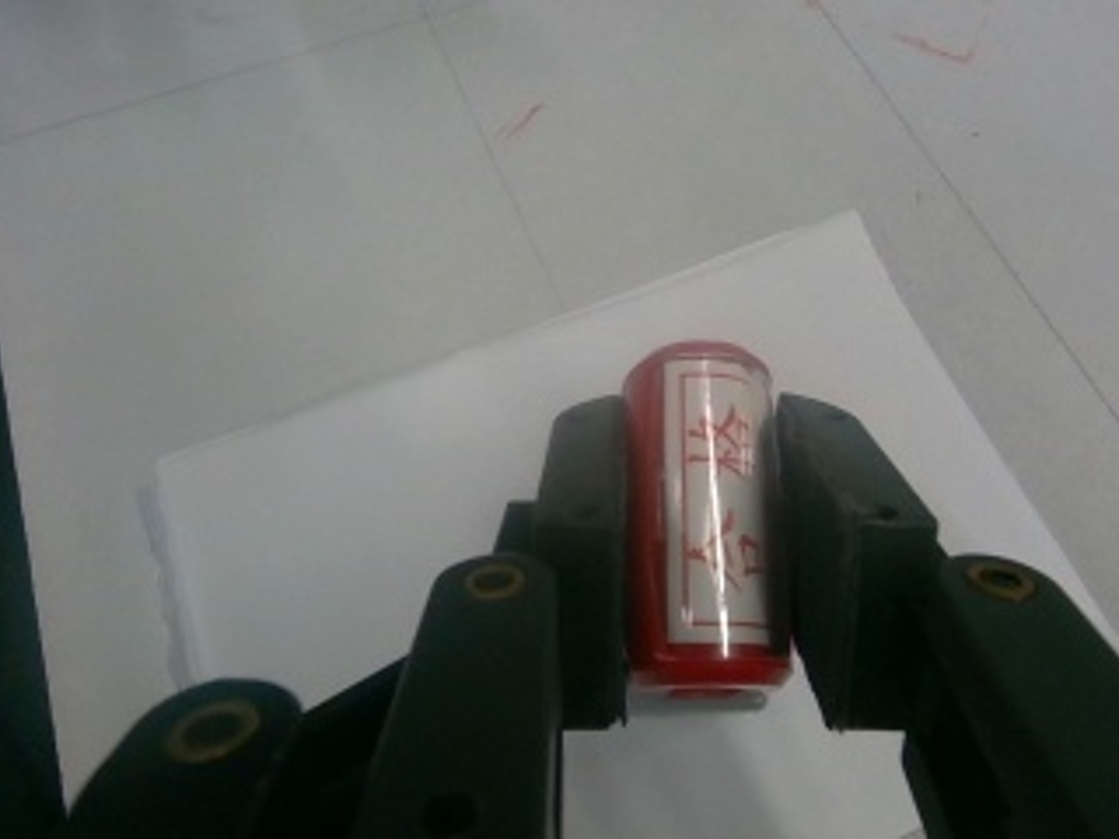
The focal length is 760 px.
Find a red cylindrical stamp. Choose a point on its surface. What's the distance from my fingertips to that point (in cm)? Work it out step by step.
Where the fingertips would meet: at (691, 477), depth ≈ 11.2 cm
Red cylindrical stamp: at (708, 603), depth ≈ 8.9 cm
Ahead = object depth - fingertip depth = 8.9 - 11.2 = -2.3 cm
Right of the fingertips ≈ 0.0 cm
Down from the fingertips ≈ 1.3 cm
Total distance = √(ahead² + right² + down²) = √((-2.3)² + 0.0² + 1.3²) = 2.6 cm
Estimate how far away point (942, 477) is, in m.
0.142
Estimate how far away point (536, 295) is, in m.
0.157
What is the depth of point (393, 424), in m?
0.144
